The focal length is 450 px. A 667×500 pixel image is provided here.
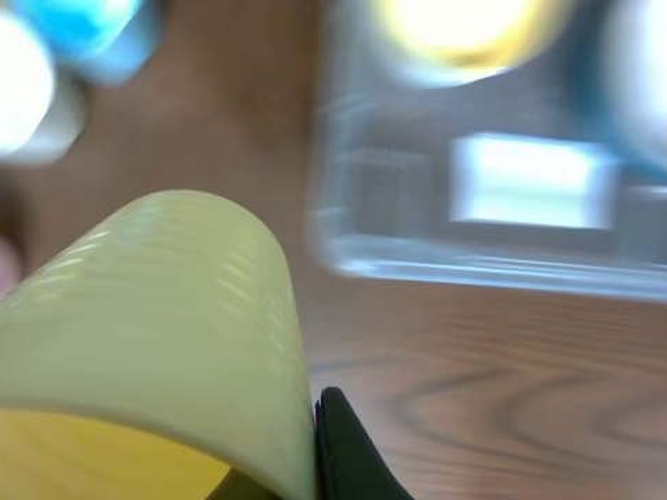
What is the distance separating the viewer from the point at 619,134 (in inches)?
14.57

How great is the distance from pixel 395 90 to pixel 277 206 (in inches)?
5.33

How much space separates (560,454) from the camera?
16.42 inches

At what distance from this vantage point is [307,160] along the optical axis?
14.38 inches

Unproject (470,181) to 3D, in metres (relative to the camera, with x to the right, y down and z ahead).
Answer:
(0.114, -0.058, 0.388)

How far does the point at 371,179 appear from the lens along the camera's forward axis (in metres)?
0.375

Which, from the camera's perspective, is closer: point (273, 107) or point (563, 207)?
point (273, 107)

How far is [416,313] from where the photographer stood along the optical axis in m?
0.387

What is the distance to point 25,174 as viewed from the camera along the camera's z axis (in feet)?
1.076

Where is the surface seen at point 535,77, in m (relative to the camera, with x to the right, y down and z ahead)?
(0.170, -0.146, 0.392)

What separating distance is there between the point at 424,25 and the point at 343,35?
0.236ft

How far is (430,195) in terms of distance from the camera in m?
0.383

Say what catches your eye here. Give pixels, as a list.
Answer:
- pale yellow cup (159, 320)

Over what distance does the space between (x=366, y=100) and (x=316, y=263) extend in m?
0.139

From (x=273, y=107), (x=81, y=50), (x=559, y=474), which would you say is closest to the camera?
(x=81, y=50)

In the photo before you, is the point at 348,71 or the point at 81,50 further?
the point at 348,71

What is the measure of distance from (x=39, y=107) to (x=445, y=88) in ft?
0.982

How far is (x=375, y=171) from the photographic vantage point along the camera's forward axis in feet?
1.230
